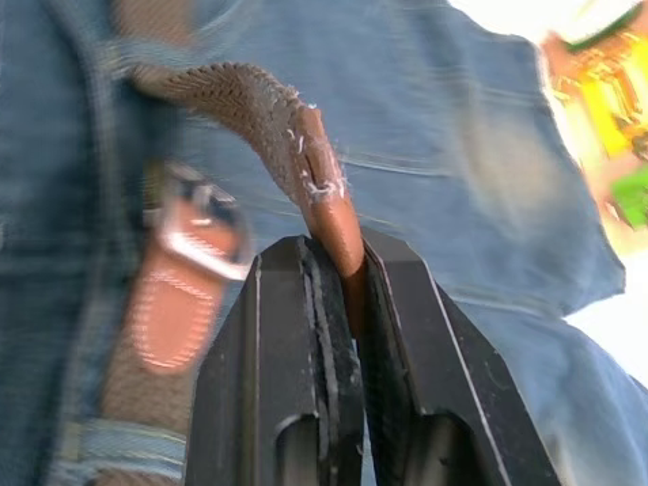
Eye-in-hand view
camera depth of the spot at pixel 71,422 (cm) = 14.1
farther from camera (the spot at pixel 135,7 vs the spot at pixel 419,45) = spot at pixel 419,45
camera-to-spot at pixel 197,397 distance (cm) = 6.1
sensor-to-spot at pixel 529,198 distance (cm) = 42.0
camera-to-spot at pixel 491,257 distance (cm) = 34.0
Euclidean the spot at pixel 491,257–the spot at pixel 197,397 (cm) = 30.4
